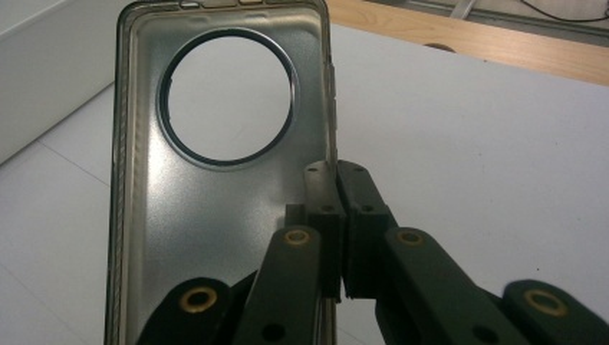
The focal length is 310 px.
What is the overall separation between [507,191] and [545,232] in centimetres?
3.6

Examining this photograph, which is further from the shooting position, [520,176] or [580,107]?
[580,107]

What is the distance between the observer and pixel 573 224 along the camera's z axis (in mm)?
218

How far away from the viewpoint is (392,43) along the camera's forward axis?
35.2 centimetres

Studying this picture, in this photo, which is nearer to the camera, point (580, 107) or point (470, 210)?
point (470, 210)

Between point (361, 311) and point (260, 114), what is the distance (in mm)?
199

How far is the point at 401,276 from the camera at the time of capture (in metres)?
0.062

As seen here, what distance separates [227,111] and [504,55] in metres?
0.317

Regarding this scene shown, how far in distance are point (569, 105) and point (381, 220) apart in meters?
0.307

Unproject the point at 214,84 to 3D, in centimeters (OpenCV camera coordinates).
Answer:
(-9.8, -9.6, 34.2)

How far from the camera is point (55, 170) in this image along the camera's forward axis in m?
0.293

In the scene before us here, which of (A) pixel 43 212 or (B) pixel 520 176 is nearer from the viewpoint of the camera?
(B) pixel 520 176

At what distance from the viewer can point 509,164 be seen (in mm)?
250

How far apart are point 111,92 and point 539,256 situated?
42.6 centimetres

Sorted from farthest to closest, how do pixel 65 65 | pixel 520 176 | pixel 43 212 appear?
pixel 65 65 → pixel 43 212 → pixel 520 176

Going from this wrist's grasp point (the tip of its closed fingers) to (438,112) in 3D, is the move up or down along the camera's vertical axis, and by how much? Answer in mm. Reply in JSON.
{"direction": "up", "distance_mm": 61}

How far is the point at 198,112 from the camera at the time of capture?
319 mm

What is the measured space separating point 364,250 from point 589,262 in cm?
21.7

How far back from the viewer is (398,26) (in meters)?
0.404

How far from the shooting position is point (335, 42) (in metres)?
0.363

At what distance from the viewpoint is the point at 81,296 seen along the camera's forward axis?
8.81 inches

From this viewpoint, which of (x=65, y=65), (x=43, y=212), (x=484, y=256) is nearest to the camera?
(x=484, y=256)

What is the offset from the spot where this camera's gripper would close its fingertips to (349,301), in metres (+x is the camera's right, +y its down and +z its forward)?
(0.021, 0.078, 0.093)

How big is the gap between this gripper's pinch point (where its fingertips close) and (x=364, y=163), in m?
0.159

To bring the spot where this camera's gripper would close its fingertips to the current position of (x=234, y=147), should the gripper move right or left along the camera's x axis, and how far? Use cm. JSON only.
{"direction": "left", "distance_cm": 7.3}

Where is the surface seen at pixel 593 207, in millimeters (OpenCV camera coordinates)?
(209, 26, 224)

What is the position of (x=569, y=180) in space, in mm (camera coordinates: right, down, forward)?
(203, 6, 237)
